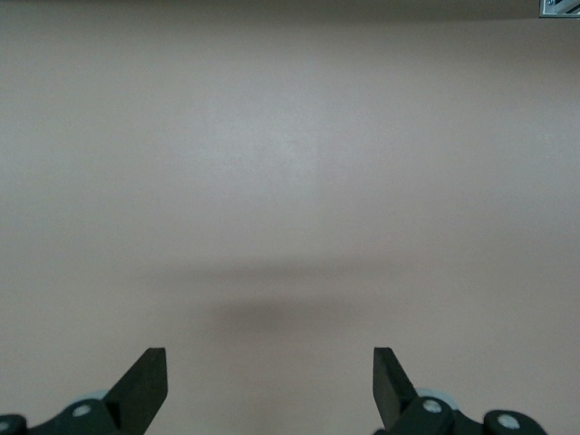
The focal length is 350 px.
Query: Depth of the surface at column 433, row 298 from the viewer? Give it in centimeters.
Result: Close to 63.0 centimeters.
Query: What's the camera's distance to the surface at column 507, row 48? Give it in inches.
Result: The camera is 23.6 inches from the surface at column 507, row 48.
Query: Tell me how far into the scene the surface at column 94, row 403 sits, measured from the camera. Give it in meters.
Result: Depth: 0.108 meters.
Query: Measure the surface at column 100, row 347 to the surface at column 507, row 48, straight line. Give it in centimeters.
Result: approx 88.0 centimeters
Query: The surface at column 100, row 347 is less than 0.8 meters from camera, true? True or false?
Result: true
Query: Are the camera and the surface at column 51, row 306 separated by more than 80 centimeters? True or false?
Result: false
